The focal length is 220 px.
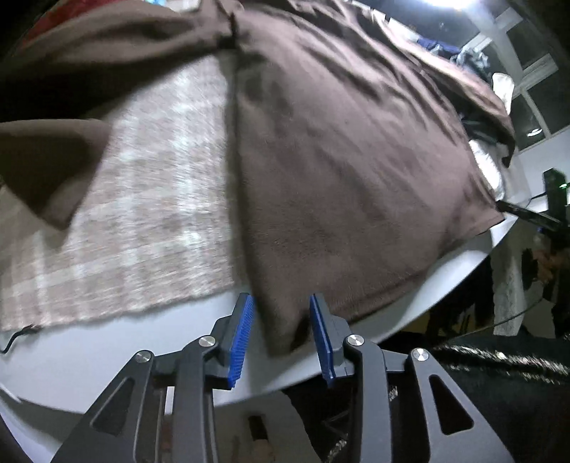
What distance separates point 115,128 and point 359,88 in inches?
10.42

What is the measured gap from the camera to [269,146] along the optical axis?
161 millimetres

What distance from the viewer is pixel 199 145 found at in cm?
15.6

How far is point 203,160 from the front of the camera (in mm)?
155

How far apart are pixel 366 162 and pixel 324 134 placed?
0.04 metres

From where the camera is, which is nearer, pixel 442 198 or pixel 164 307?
pixel 164 307

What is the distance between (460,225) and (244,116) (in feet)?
0.88

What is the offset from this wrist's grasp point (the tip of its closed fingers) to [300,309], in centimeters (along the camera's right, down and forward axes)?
(1.2, 1.2, 1.1)

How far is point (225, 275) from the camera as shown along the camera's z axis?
15.1cm

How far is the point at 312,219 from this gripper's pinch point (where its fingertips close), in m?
0.06

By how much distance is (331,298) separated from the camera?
0.15m

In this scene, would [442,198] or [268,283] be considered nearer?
[268,283]

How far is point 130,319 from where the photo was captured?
12.8 cm

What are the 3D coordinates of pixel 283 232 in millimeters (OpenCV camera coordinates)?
(1, -5, 151)

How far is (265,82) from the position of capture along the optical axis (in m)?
0.17

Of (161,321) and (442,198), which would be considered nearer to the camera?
(161,321)

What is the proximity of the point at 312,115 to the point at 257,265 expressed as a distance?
0.14 m

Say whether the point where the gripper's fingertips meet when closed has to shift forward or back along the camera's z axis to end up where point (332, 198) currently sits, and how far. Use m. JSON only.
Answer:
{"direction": "forward", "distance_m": 0.029}

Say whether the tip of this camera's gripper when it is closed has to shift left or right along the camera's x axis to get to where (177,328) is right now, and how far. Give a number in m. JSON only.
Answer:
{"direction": "left", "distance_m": 0.076}

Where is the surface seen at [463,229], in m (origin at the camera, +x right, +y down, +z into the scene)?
(0.225, -0.014, 0.203)

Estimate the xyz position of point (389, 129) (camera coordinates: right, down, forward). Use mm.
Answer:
(117, -121, 197)

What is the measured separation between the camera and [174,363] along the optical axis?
0.07 metres

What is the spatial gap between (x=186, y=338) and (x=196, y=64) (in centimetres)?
27.6

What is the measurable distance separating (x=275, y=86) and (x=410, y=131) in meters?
0.17

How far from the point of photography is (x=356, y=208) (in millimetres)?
164
